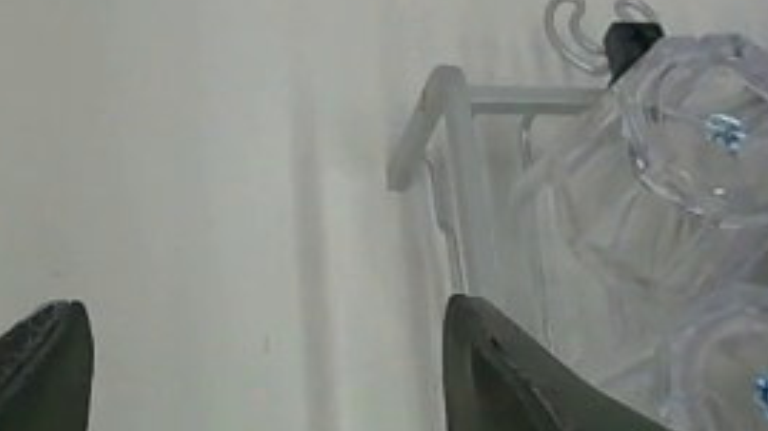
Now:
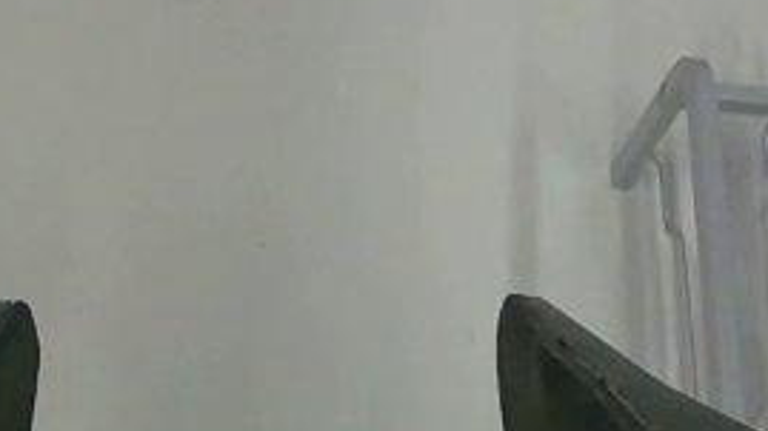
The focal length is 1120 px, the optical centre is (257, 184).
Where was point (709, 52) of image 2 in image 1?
[466, 57]
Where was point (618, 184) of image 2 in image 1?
[394, 185]
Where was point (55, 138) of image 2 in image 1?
out of view
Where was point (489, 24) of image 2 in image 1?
[264, 40]
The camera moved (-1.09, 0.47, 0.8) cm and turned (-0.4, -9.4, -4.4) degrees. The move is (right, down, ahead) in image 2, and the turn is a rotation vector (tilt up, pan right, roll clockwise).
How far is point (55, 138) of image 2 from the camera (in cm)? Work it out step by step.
Match in image 1: out of view, so can't triangulate
Estimated depth ≈ 45.9 cm
